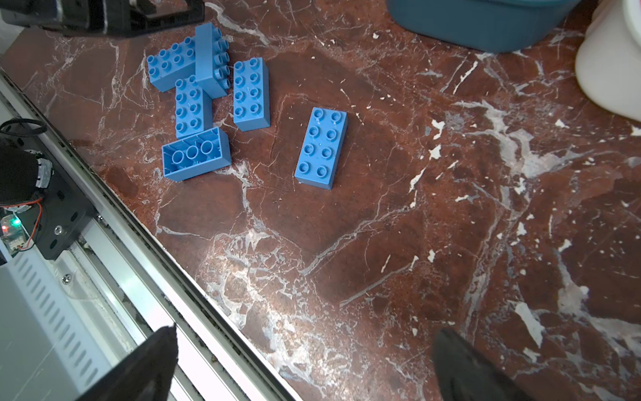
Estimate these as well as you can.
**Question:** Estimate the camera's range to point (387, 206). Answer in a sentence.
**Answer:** It's about 23.0 centimeters away.

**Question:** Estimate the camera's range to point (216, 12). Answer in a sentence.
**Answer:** It's about 30.1 centimeters away.

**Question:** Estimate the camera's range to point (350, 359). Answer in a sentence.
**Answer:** It's about 21.3 centimeters away.

